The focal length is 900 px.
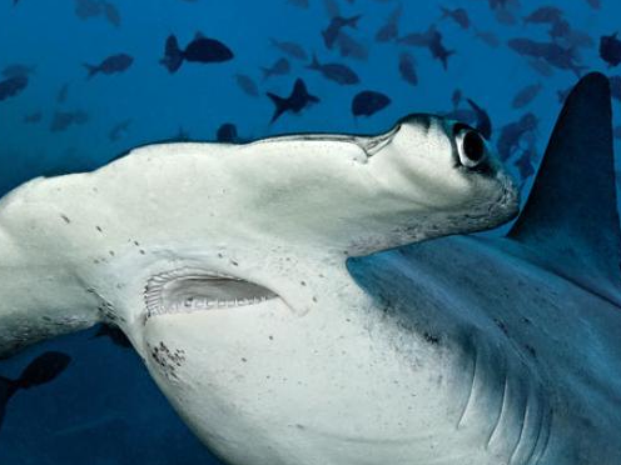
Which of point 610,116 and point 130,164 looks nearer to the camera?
point 130,164

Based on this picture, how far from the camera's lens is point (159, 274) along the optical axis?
6.67 ft

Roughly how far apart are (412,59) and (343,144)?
14.1 m

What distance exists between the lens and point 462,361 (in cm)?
228

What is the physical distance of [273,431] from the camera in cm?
221

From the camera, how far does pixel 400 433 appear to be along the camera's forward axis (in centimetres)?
228

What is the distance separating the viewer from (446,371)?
88.0 inches

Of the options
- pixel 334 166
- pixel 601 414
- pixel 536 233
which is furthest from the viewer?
pixel 536 233

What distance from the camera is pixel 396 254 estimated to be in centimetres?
229

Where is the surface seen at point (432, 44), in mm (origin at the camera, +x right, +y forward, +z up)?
(1753, 13650, 2682)

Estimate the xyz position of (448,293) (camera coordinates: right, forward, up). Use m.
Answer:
(0.36, 2.40, -0.17)

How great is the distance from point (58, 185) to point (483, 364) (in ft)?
3.84

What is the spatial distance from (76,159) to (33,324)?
126 feet

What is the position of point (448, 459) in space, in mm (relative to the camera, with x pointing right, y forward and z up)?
(370, 2390, -612)

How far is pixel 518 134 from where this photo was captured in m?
13.7

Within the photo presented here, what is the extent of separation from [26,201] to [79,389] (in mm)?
23993

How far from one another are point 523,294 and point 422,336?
2.88 ft

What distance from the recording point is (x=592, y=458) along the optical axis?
8.67 feet

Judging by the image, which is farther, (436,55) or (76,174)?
(436,55)

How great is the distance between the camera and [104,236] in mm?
1970

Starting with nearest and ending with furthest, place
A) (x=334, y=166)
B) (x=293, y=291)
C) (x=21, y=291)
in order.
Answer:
(x=334, y=166)
(x=293, y=291)
(x=21, y=291)

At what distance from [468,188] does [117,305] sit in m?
1.00
